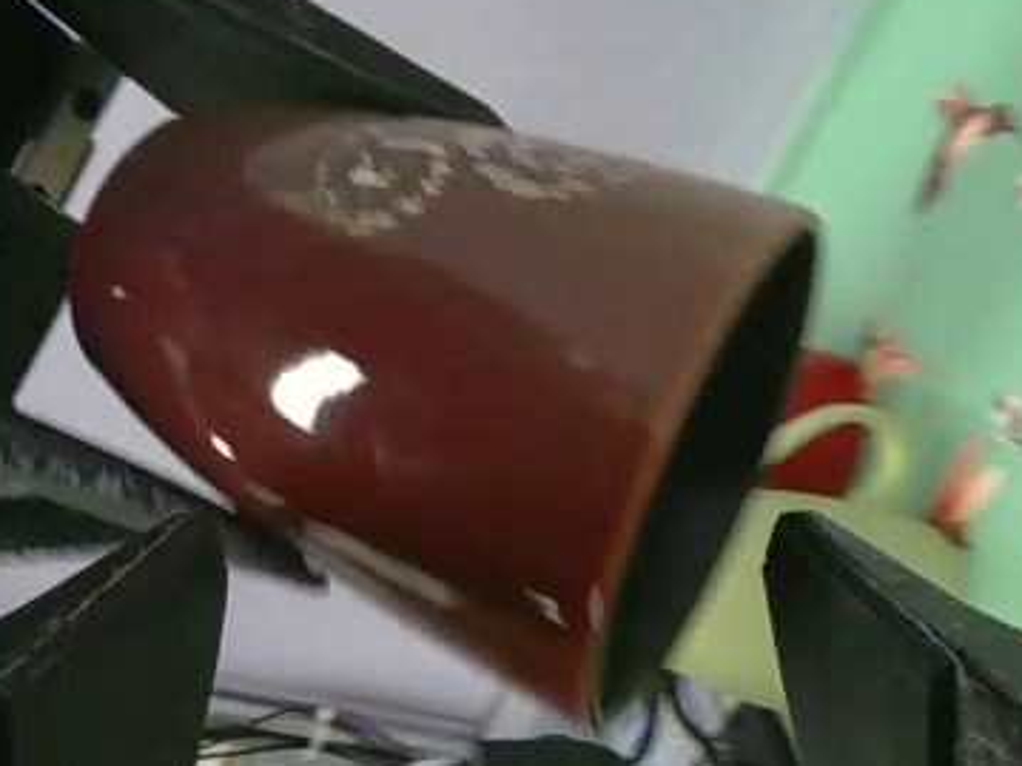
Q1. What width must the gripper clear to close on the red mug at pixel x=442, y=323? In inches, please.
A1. 2.1 in.

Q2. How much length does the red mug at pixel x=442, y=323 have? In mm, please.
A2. 92 mm.

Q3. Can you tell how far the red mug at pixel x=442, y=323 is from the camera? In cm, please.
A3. 12.7 cm.

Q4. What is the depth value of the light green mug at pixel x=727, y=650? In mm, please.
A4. 424 mm.

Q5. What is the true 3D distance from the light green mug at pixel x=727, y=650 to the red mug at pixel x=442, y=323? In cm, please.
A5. 32.4 cm.

